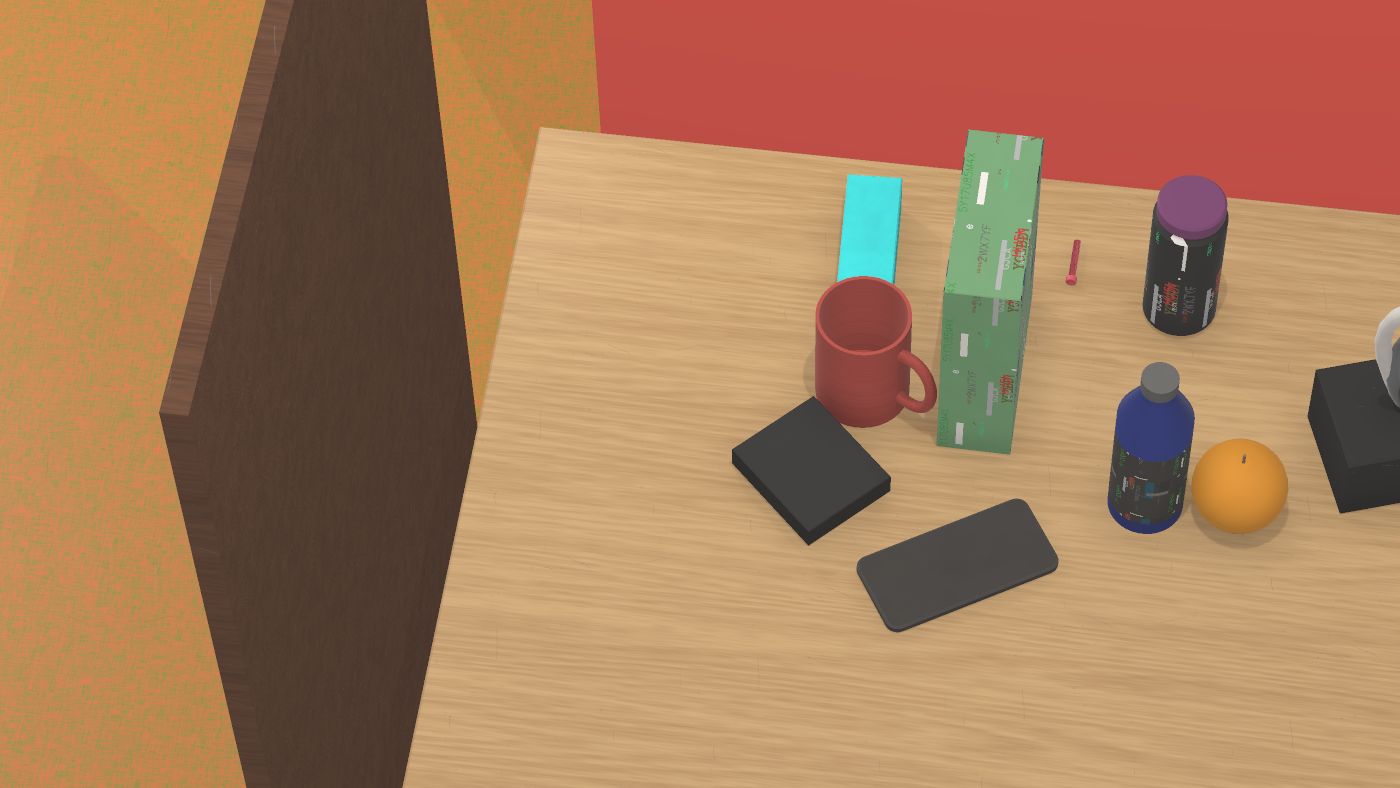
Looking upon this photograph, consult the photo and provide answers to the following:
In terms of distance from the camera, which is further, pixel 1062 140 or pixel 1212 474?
pixel 1062 140

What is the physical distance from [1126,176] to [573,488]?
872 mm

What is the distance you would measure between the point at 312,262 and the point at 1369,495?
0.882 meters

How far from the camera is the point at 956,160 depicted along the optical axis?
4105mm

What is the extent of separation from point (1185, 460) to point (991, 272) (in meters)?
0.223

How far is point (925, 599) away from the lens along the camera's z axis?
3372mm

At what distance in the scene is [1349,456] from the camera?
11.033 feet

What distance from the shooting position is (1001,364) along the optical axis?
3.350m

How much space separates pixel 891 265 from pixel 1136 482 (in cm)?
30.4

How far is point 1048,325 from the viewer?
352.8 cm

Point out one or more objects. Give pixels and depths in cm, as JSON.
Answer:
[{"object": "bottle", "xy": [1151, 452], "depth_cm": 331.1}, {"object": "box", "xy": [811, 470], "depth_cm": 342.6}]

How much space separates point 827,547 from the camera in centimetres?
341.1

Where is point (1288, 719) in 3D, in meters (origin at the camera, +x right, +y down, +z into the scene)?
(0.464, 0.257, 3.314)

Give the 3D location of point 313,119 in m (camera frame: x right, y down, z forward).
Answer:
(-0.287, -0.204, 3.124)

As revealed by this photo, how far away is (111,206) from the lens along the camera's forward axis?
178.80 inches

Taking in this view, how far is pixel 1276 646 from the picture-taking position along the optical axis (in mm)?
3351

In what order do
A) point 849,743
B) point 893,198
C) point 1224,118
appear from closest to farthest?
1. point 849,743
2. point 893,198
3. point 1224,118

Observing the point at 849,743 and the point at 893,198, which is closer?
the point at 849,743
